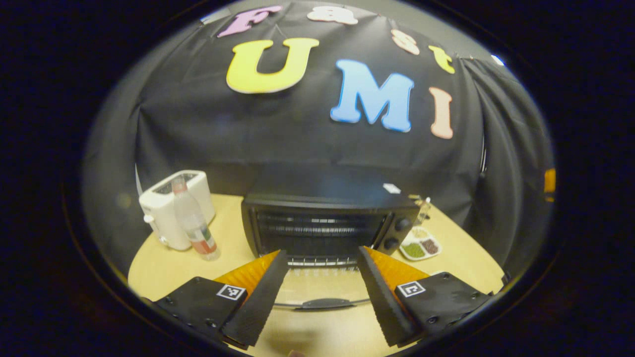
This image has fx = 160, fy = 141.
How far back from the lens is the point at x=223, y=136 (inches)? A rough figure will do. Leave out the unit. 19
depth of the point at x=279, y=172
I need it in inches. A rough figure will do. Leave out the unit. 15
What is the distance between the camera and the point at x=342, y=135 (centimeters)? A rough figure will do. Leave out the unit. 56
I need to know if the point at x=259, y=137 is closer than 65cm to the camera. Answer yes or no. Yes
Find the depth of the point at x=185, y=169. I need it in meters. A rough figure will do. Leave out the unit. 0.52
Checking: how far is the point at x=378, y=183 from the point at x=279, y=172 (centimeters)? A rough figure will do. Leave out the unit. 25
